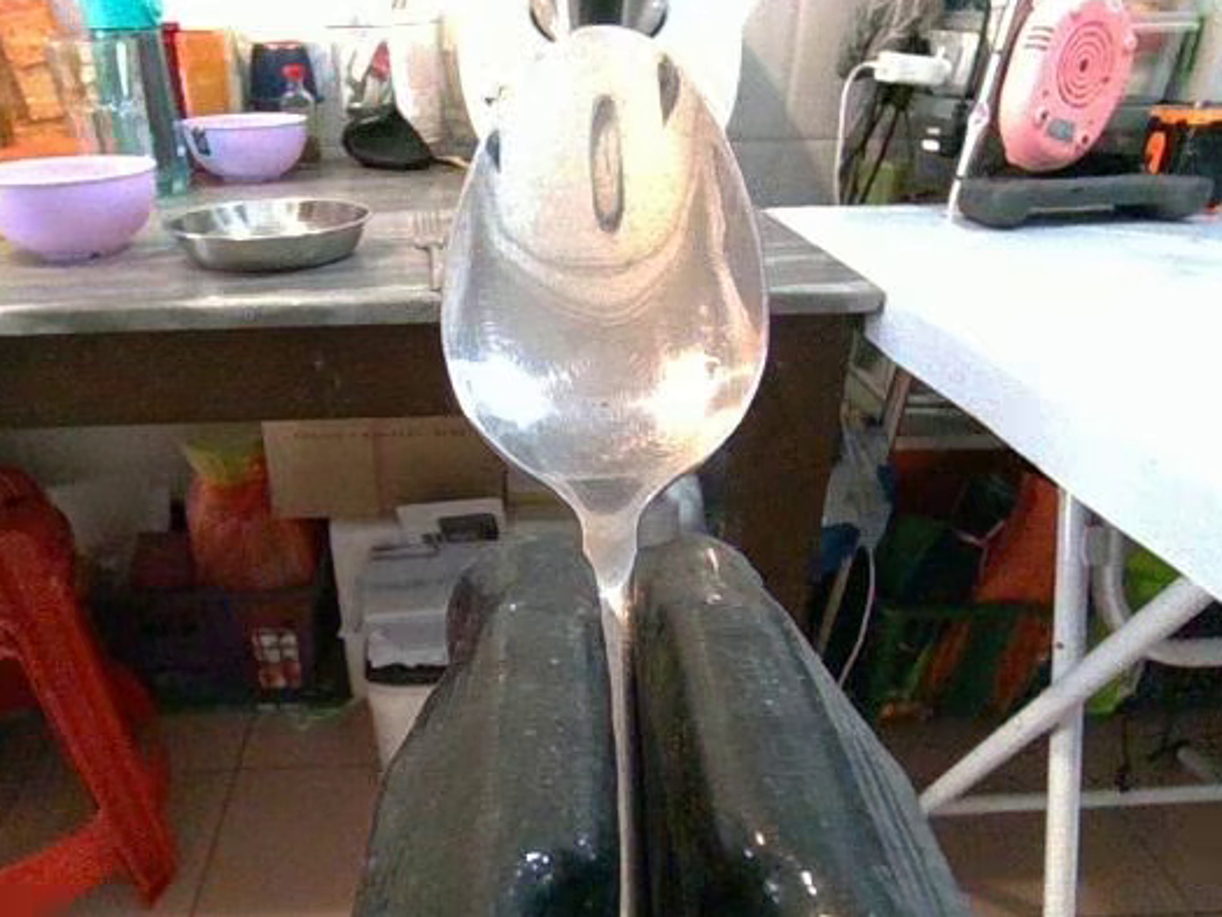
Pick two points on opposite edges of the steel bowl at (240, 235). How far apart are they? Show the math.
True span ~ 13.3 cm
Edge pixels: (176, 235), (360, 235)
Span in pixels = 360 - 176 = 184 px
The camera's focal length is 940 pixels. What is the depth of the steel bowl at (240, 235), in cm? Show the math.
Distance from the camera = focal length * true span / span in pixels = 940 * 13.3 / 184 = 67.9 cm
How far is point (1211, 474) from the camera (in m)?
0.372
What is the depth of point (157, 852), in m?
1.065
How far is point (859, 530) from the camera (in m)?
1.054
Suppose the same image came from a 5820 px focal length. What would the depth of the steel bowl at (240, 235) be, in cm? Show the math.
Distance from the camera = focal length * true span / span in pixels = 5820 * 13.3 / 184 = 420.7 cm
